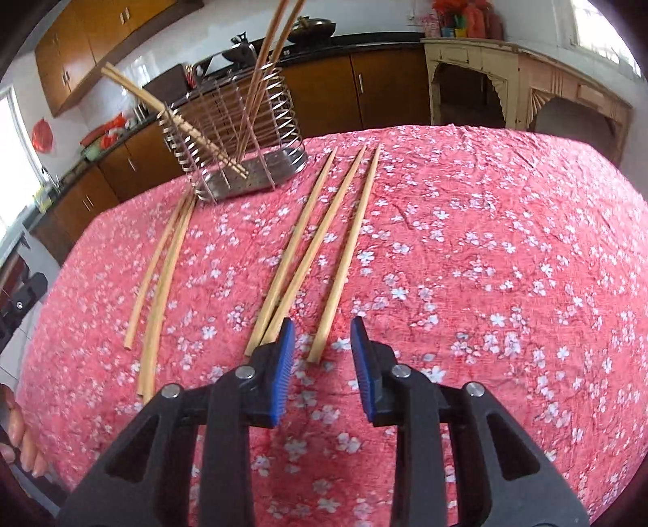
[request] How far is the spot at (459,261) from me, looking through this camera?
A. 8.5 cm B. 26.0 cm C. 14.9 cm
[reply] C
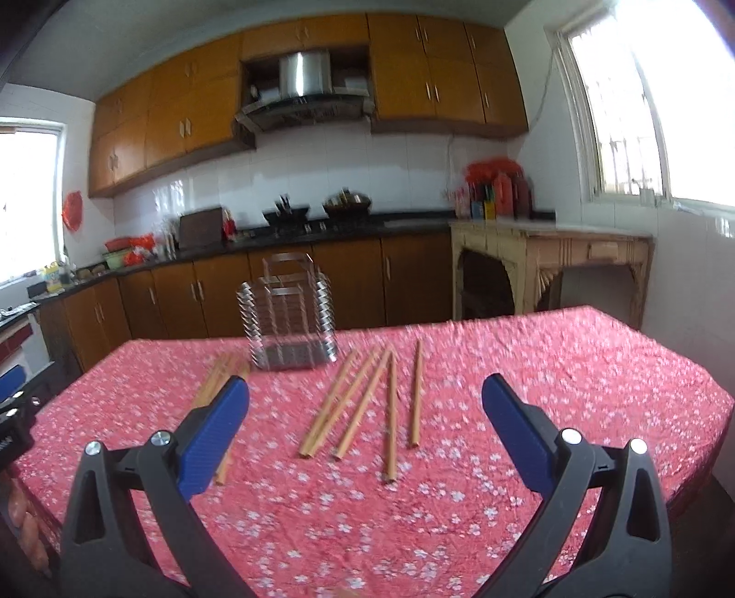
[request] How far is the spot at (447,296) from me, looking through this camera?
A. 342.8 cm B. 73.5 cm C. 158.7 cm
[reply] C
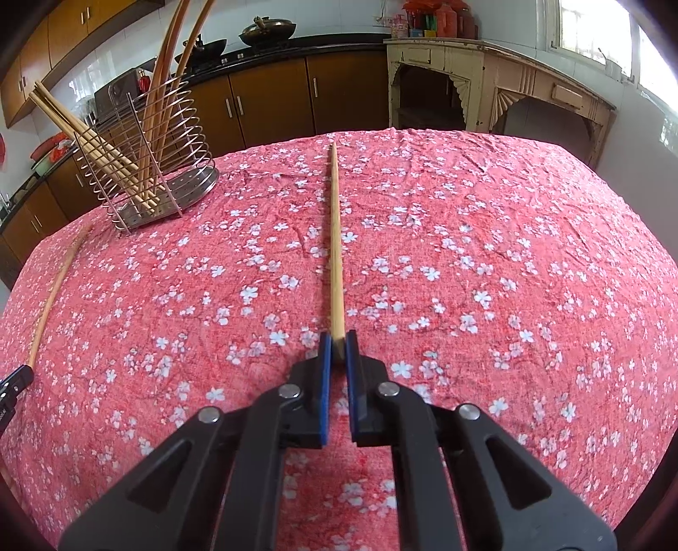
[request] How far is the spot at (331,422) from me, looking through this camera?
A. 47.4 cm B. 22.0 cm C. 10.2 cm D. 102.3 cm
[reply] C
